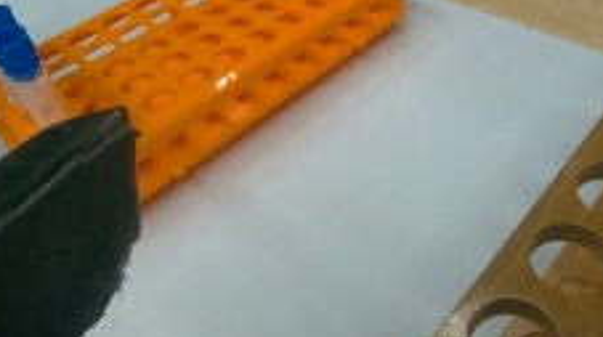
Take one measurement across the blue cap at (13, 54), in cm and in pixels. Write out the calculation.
Physical size ≈ 2.3 cm
Opposite edges: (0, 28), (26, 80)
Size in pixels = √((26 − 0)² + (80 − 28)²) = 58 px
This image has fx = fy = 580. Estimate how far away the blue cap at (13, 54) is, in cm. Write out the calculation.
Depth = focal length × physical size / size in pixels = 580 × 2.3 / 58 = 23.0 cm
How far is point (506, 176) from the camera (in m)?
0.292
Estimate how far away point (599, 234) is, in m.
0.163
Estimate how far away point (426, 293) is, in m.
0.249
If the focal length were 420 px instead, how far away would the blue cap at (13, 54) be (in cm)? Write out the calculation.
Depth = focal length × physical size / size in pixels = 420 × 2.3 / 58 = 16.7 cm
